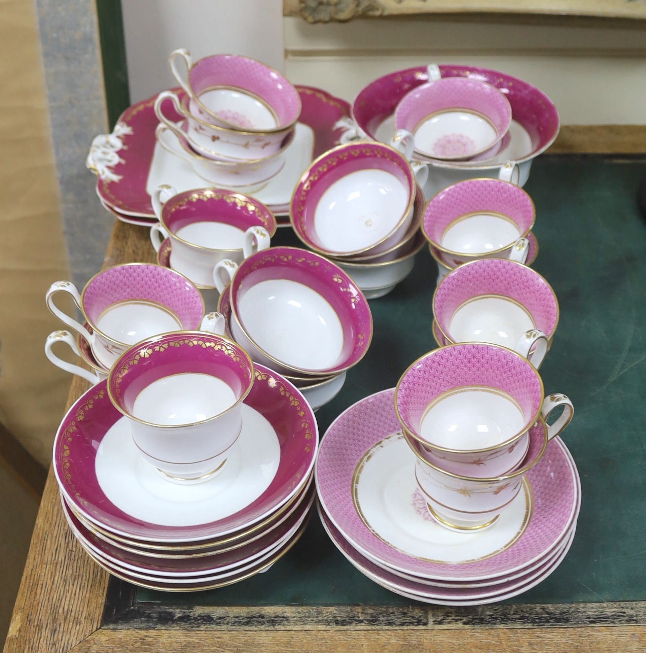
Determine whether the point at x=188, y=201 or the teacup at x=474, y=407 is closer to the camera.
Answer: Going with the teacup at x=474, y=407.
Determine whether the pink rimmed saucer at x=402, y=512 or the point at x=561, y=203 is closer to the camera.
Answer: Going with the pink rimmed saucer at x=402, y=512.
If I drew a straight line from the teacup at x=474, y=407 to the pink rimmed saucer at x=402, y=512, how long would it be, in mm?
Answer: Approximately 73 mm.
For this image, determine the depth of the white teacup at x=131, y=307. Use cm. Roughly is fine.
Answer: Around 71 cm.
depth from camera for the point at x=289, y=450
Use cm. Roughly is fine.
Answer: Somewhere near 63 cm.
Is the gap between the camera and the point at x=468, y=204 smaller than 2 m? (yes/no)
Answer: Yes.
